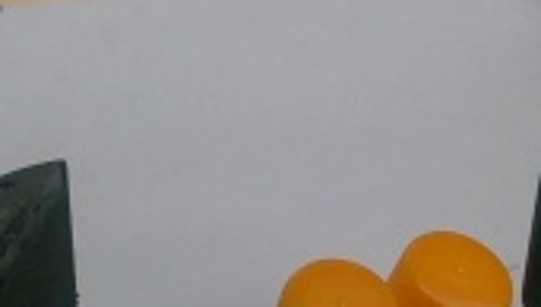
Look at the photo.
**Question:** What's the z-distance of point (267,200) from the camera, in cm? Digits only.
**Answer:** 30.1

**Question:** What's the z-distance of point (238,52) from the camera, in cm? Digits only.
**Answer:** 38.0

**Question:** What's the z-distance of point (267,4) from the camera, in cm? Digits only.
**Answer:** 42.2

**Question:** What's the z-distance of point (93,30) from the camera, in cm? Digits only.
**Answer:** 37.5

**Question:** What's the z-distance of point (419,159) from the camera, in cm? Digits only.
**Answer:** 33.8

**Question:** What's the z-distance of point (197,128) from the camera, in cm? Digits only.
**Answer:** 32.9

